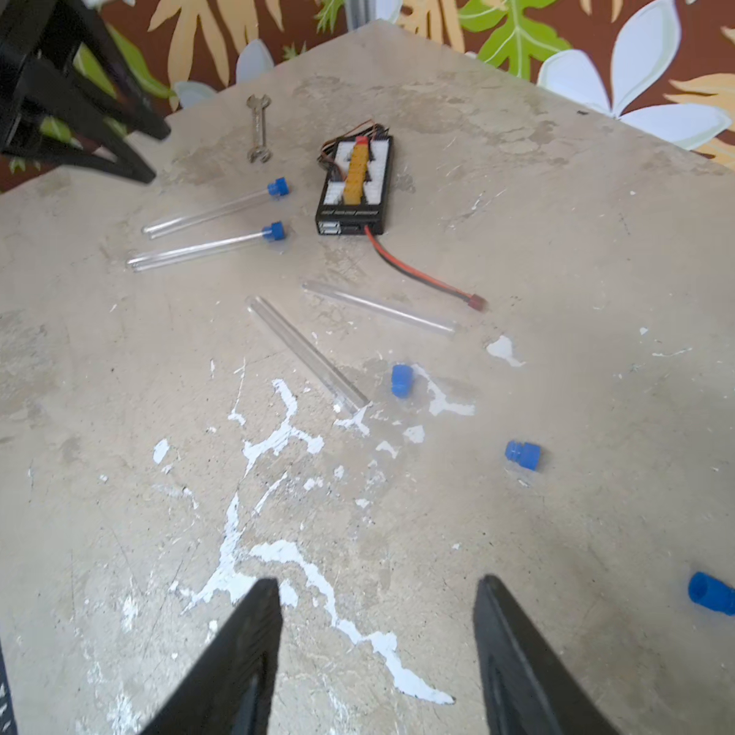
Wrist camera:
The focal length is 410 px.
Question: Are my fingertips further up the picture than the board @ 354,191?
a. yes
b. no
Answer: b. no

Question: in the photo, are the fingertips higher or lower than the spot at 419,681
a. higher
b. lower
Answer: a. higher

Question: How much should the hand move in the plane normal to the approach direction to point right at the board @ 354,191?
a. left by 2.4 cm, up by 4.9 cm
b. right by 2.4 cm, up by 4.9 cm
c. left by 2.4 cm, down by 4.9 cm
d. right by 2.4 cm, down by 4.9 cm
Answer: a. left by 2.4 cm, up by 4.9 cm

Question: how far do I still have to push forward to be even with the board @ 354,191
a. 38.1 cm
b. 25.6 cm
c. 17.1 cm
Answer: a. 38.1 cm

